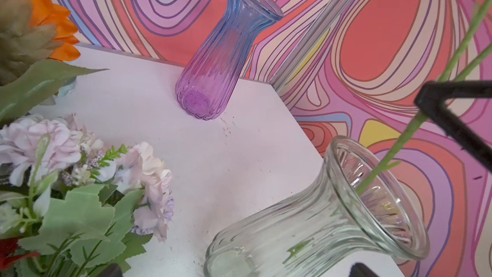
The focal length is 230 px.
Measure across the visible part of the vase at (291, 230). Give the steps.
Physical size ≈ 22.3 cm
Endpoints: (205, 262), (402, 189)
Apparent size = √((402 − 205)² + (262 − 189)²) = 210 px
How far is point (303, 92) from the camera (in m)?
0.766
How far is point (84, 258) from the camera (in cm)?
17.7
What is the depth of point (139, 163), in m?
0.211
